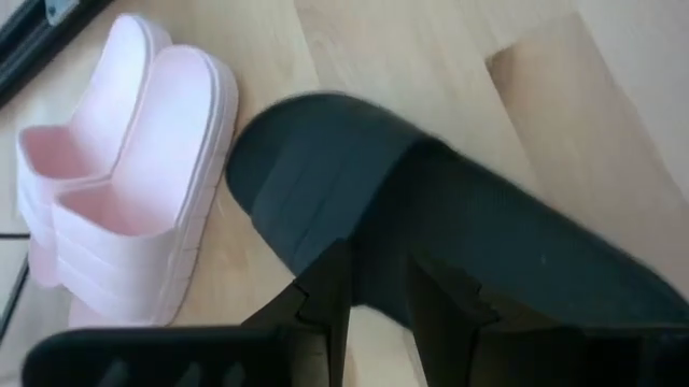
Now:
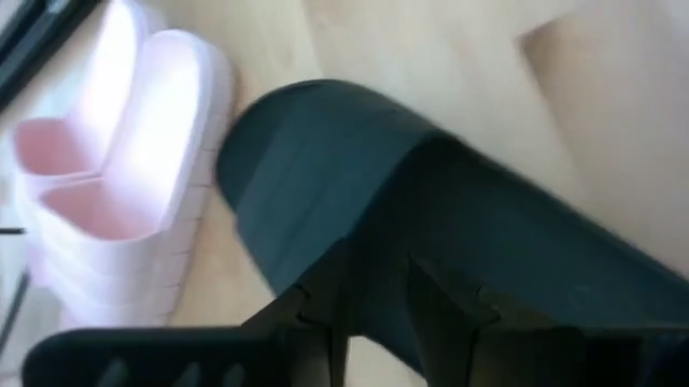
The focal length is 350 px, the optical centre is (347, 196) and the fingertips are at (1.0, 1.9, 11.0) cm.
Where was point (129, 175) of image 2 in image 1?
[139, 178]
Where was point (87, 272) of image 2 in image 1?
[102, 266]
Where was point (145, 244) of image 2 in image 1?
[160, 240]
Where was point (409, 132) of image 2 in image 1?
[401, 137]
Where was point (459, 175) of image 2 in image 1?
[442, 173]
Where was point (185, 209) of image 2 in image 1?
[197, 208]
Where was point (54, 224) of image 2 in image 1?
[69, 222]
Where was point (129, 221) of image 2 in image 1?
[142, 220]
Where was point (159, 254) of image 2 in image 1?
[172, 249]
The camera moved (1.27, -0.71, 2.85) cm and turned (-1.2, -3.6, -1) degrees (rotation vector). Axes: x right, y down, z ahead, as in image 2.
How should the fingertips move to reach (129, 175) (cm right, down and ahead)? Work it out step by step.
Match in image 1: (139, 178)
Lens distortion: small
Corrected for the turn = (139, 178) rotated by (1.2, 3.6, 1) degrees = (168, 168)
Shift in x = 168 - 129 = 39 px
Pixels from centre = 168 - 347 = -179 px
Depth = (focal length * move right - pixels from centre * move ahead) / shift = (350 * 1.27 - (-179) * 2.85) / 39 = (444.5 - (-510.15)) / 39 = 954.65 / 39 = 24.5 cm
Right of the camera = (x - centre x) * depth / focal length = (129 - 347) * 24.5 / 350 = -15.3 cm
Down from the camera = (y - centre y) * depth / focal length = (175 - 196) * 24.5 / 350 = -1.5 cm
Offset = (right, down, depth) - fingertips = (-15.3, -1.5, 24.5) - (1.0, 1.9, 11.0) = (-16.3, -3.4, 13.5) cm
Is that point where the fingertips would close? no
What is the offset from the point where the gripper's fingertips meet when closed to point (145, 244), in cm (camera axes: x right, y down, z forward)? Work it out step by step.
Match in image 1: (160, 240)
Lens distortion: small
Corrected for the turn = (160, 240) rotated by (1.2, 3.6, 1) degrees = (187, 228)
Shift in x = 187 - 145 = 42 px
Pixels from centre = 187 - 347 = -160 px
Depth = (focal length * move right - pixels from centre * move ahead) / shift = (350 * 1.27 - (-160) * 2.85) / 42 = (444.5 - (-456)) / 42 = 900.5 / 42 = 21.4 cm
Right of the camera = (x - centre x) * depth / focal length = (145 - 347) * 21.4 / 350 = -12.4 cm
Down from the camera = (y - centre y) * depth / focal length = (244 - 196) * 21.4 / 350 = 2.9 cm
Offset = (right, down, depth) - fingertips = (-12.4, 2.9, 21.4) - (1.0, 1.9, 11.0) = (-13.4, 1.0, 10.4) cm
Is that point where the fingertips would close? no
